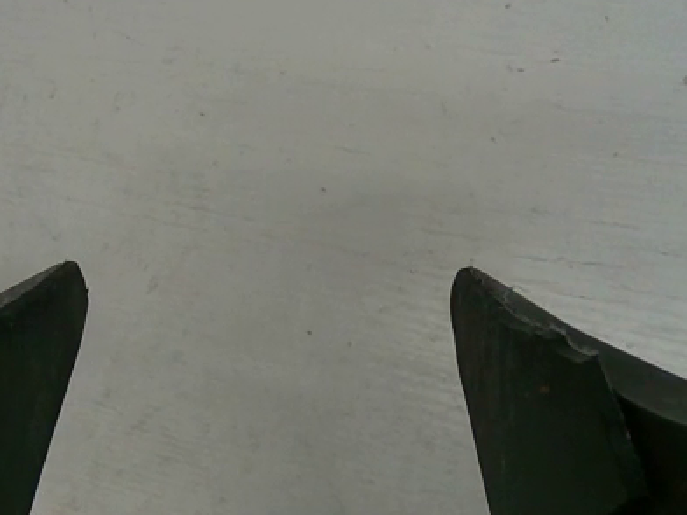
point (419, 479) z distance from camera (cm): 28
line length point (55, 211) to point (151, 447) (cm): 13
sensor-to-point (151, 447) distance (cm): 30
distance from camera to point (55, 211) (cm): 34
